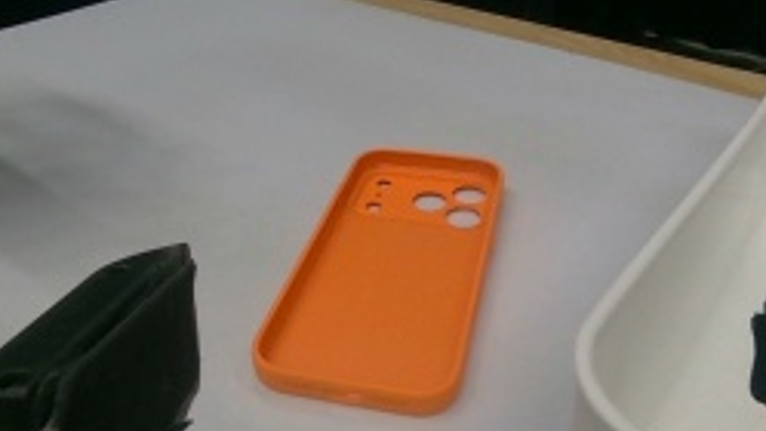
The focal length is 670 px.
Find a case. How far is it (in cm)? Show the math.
Position in the image: (383, 281)
Opposite edges: (303, 257), (477, 298)
Size in the image = sqrt((477 - 303)^2 + (298 - 257)^2) = 179 px
Actual size ≈ 7.7 cm
Distance from the camera = focal length * actual size / size in the image = 670 * 7.7 / 179 = 28.8 cm
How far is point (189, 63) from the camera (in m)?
0.479
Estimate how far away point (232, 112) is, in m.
0.413
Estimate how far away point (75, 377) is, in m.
0.064
